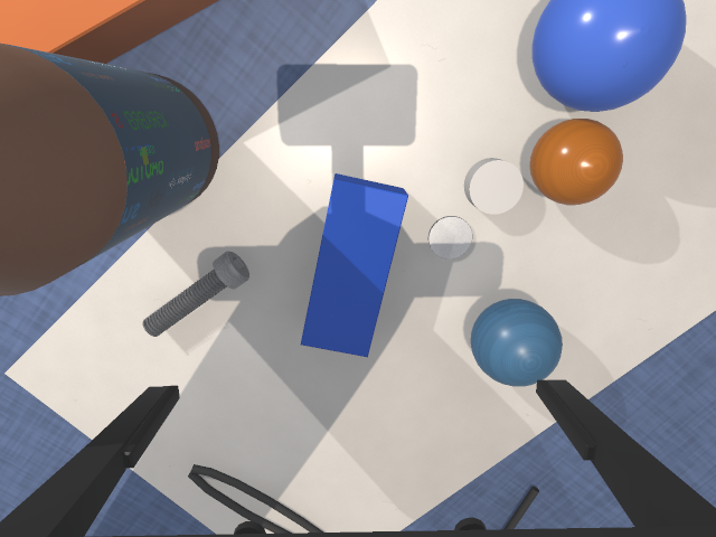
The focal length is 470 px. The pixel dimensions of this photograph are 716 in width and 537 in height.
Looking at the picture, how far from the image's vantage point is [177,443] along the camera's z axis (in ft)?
0.956

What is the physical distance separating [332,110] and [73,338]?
7.59 inches

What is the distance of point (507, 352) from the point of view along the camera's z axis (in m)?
0.228

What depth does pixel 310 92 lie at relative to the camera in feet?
0.753

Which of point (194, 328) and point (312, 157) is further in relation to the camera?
point (194, 328)

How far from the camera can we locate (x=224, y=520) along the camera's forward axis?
1.020 ft

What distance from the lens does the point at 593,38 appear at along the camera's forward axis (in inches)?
6.97

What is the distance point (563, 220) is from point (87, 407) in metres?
0.293

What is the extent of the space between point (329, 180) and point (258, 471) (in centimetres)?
18.9

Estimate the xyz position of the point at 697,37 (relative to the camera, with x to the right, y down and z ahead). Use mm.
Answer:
(162, -110, 225)

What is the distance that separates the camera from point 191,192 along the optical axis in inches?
8.41

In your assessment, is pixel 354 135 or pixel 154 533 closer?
pixel 354 135

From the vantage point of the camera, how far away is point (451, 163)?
24.2cm

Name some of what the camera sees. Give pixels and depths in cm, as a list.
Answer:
- block (354,264): 23.3 cm
- cap (493,186): 23.3 cm
- bottle (90,160): 11.9 cm
- bolt (199,293): 24.5 cm
- coin (450,237): 25.2 cm
- ball (516,342): 22.7 cm

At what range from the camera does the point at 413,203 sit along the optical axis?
247 mm

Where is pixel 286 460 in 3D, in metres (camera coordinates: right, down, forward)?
(-0.045, 0.120, 0.297)

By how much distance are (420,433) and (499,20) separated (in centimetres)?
23.1
